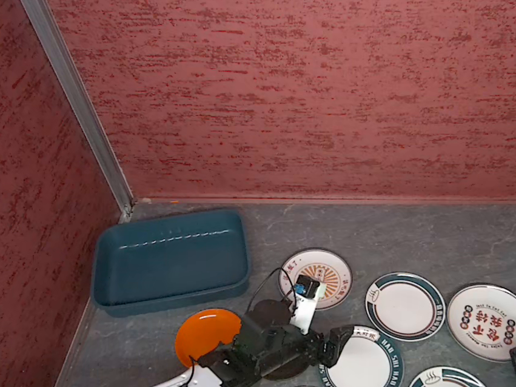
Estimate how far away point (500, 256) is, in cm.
113.6
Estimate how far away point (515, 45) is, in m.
0.935
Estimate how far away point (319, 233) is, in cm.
118.0
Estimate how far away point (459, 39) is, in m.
0.920
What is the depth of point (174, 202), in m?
1.255
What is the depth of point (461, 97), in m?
1.027
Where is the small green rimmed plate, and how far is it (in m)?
(402, 306), 1.028 m
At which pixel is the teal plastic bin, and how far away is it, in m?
(145, 266), 1.085 m
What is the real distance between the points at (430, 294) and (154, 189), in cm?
82.0
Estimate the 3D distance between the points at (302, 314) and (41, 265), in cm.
57.3
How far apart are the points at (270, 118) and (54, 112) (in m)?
0.469
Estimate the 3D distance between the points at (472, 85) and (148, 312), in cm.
90.0
